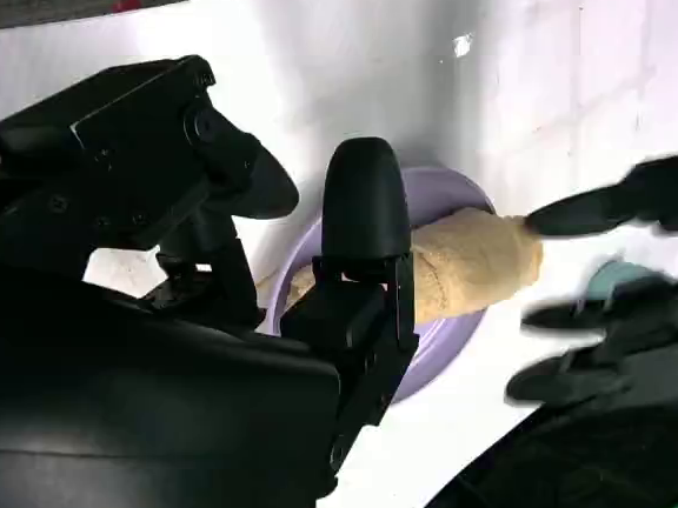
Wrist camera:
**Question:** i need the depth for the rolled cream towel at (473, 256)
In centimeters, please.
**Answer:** ~30 cm.

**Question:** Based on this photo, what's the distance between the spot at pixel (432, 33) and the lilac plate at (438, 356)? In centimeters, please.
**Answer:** ~25 cm.

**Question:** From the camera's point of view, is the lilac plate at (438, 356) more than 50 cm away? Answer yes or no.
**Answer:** No.

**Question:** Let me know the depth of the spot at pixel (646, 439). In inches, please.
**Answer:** ~34 in.

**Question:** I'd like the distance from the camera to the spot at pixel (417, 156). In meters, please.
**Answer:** ~0.33 m.

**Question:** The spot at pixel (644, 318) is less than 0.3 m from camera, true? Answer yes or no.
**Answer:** Yes.

